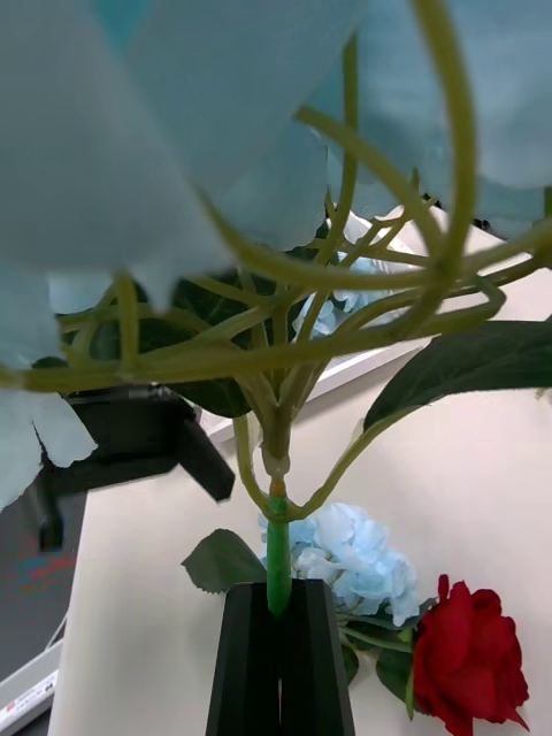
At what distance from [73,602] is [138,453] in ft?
1.166

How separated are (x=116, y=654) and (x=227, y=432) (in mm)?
265

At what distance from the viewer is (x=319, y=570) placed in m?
0.348

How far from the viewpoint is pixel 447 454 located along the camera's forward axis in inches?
17.92

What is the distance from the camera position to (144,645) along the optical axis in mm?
443

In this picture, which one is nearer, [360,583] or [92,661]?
[360,583]

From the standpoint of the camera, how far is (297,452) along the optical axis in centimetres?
54.4

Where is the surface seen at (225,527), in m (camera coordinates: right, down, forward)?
(-0.050, 0.178, 0.508)

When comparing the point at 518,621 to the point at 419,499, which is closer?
the point at 518,621

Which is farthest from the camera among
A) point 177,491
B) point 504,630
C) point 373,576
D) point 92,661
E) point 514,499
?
point 177,491

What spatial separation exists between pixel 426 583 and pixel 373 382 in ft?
0.849

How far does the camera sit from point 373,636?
0.333m

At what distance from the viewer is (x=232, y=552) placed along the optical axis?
0.388 m

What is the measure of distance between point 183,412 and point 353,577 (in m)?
0.177

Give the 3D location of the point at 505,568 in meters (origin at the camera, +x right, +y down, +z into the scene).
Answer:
(0.188, 0.159, 0.358)

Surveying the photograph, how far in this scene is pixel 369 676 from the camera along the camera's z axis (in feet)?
1.127

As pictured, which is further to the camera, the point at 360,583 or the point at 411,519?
the point at 411,519

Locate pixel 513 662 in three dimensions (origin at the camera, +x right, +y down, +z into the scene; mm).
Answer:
(151, 182, 277)

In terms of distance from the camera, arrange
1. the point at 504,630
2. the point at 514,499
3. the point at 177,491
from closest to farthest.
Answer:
1. the point at 504,630
2. the point at 514,499
3. the point at 177,491

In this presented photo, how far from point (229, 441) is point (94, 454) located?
0.351 metres

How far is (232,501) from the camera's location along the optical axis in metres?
0.531

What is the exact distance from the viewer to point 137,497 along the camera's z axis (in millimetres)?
608

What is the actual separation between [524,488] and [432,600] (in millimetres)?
150
